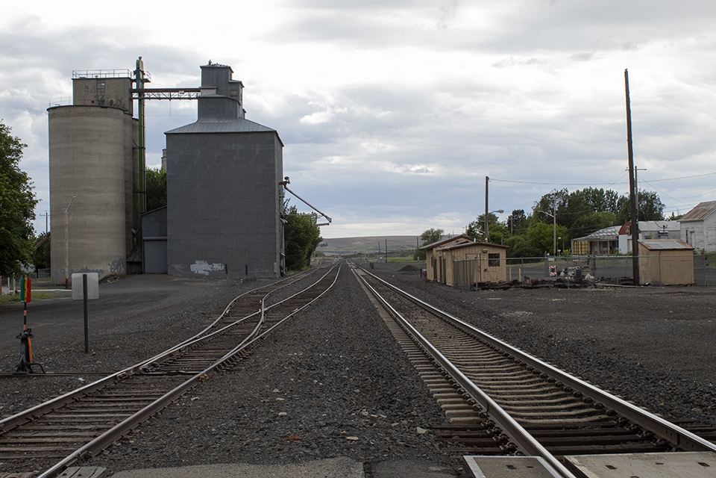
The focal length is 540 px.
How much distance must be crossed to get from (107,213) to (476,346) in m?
48.4

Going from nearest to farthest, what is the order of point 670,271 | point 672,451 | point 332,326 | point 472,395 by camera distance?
point 672,451 → point 472,395 → point 332,326 → point 670,271

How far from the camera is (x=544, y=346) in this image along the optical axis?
1185 centimetres

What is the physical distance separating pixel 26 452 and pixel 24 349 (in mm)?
4824

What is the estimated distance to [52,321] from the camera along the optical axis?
62.8 ft

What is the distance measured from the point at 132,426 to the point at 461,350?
700 cm

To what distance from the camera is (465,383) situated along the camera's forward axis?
7527 millimetres

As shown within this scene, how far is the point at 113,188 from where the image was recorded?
5244cm

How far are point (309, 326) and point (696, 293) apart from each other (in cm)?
1832

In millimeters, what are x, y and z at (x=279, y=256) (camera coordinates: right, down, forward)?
(-8184, 1823, 55906)

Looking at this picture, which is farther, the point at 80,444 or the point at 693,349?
the point at 693,349

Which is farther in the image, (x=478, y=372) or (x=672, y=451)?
(x=478, y=372)

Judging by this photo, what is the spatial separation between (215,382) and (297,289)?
2563 centimetres

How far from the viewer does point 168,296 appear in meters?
30.3

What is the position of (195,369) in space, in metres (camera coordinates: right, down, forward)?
(-2.86, 2.29, 9.48)

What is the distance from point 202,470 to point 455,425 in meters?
2.72

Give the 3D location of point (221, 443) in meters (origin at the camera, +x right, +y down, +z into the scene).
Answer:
(-1.40, 2.09, 5.52)

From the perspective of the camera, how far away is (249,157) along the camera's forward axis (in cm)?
5369

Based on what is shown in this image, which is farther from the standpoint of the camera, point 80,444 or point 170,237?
point 170,237

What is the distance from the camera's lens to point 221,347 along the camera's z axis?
11867 millimetres

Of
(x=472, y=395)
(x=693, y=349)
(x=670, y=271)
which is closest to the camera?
(x=472, y=395)

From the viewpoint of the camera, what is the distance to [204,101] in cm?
5641

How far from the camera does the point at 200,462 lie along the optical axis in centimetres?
496
